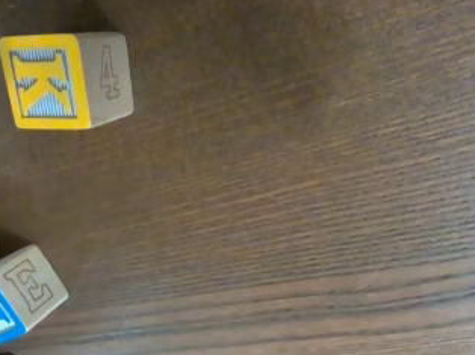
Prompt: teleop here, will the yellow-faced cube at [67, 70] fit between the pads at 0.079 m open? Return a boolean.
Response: true

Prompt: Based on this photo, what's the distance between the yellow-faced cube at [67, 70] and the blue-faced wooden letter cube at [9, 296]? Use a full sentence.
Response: A string stretched from the yellow-faced cube at [67, 70] to the blue-faced wooden letter cube at [9, 296] would measure 0.102 m.

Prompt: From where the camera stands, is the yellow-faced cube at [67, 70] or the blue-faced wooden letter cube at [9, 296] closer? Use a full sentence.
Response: The yellow-faced cube at [67, 70] and the blue-faced wooden letter cube at [9, 296] differ in depth, and the closer of them is the yellow-faced cube.

